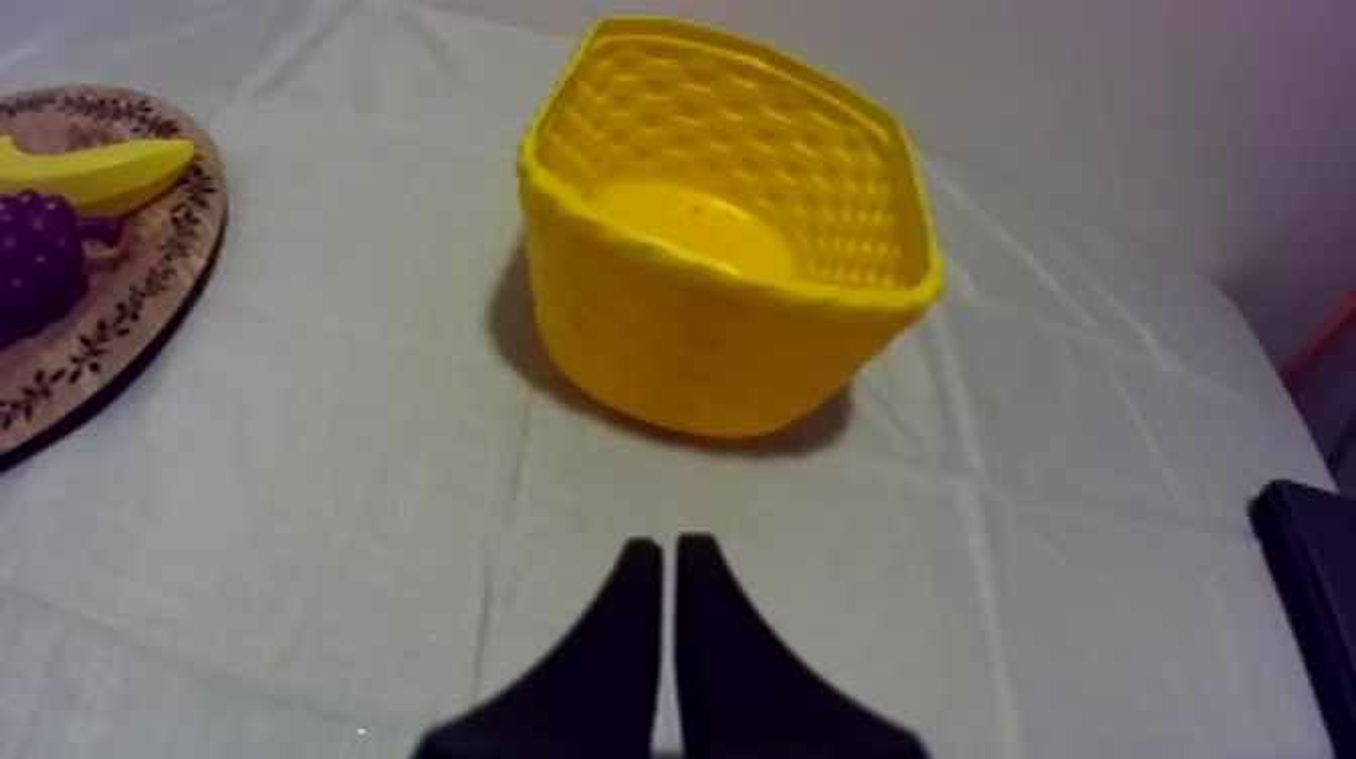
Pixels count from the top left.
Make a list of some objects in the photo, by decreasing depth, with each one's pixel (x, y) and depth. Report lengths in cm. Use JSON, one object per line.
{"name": "red object", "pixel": [1304, 360], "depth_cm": 78.0}
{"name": "yellow basket", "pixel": [721, 231], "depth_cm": 45.3}
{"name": "yellow banana", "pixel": [116, 178], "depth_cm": 29.5}
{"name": "brown decorated plate", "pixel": [51, 380], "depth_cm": 24.2}

